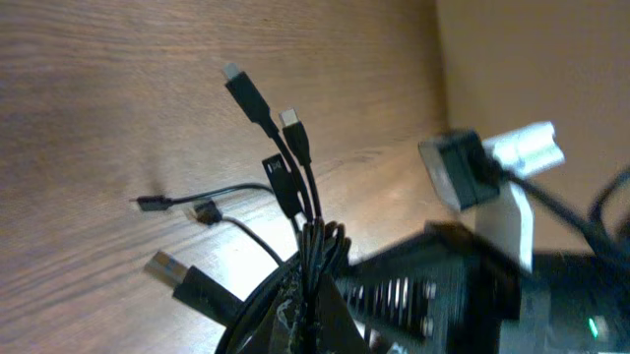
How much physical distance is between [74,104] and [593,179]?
2.839 feet

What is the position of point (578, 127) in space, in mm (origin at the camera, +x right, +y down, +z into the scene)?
(542, -104, 653)

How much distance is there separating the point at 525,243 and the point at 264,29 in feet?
1.110

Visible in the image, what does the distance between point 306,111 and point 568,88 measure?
0.586m

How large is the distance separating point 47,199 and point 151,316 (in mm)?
125

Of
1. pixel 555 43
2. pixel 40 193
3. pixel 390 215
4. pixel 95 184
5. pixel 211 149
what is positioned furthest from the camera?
pixel 555 43

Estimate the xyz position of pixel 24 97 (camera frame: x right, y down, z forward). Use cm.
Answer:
(-19.6, -5.3, 21.2)

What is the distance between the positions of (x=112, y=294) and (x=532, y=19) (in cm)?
85.2

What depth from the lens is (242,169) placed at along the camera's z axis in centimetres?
34.4

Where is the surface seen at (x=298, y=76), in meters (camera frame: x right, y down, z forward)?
(-0.022, -0.130, 0.411)

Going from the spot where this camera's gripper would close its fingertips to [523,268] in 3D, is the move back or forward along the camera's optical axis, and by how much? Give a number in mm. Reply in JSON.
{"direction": "forward", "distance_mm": 52}

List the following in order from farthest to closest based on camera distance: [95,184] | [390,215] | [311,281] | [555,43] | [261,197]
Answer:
[555,43] > [390,215] > [261,197] > [95,184] > [311,281]

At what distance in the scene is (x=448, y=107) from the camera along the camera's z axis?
0.804 m

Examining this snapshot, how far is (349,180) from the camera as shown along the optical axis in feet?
1.614

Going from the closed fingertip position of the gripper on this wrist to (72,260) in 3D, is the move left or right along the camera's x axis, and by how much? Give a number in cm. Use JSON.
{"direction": "left", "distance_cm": 17.7}

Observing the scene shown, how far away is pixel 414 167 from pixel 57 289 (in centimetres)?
59.7

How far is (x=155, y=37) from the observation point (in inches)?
10.88

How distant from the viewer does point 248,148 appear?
1.151 ft

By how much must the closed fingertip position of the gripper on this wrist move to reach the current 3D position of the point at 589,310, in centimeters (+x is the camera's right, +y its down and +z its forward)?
(12.9, 2.9, 5.3)

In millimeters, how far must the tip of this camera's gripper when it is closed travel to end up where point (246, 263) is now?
270

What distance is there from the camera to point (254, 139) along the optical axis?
357 millimetres

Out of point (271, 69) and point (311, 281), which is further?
point (271, 69)

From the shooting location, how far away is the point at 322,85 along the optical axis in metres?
0.445

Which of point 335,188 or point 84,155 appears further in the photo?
point 335,188

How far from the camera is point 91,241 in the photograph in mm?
240

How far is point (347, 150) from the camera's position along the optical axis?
0.490 metres

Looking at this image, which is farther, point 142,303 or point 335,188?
point 335,188
